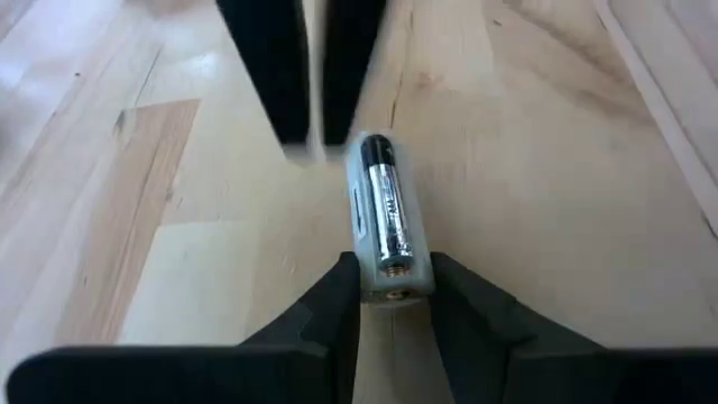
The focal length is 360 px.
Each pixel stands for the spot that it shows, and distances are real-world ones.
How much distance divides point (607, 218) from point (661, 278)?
21 millimetres

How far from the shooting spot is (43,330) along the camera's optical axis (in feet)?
0.418

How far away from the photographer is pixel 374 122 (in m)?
0.148

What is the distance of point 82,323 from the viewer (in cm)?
12.6

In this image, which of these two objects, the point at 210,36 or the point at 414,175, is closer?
the point at 414,175

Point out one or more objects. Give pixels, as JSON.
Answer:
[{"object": "clear plastic holder", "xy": [385, 278]}]

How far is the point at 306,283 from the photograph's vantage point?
0.118 m

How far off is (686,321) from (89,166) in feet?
0.752

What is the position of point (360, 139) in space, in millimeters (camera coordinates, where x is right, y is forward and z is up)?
(0, 118, 21)

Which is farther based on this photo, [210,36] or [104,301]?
[210,36]

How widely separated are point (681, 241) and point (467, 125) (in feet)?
0.245

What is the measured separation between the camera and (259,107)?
166mm

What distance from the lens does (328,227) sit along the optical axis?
0.127m

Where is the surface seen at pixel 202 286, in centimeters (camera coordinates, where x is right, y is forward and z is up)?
(-5.5, 12.5, -2.8)

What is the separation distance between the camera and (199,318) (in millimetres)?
119

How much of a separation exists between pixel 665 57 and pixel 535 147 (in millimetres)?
66

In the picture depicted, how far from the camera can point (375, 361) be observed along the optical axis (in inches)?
4.03
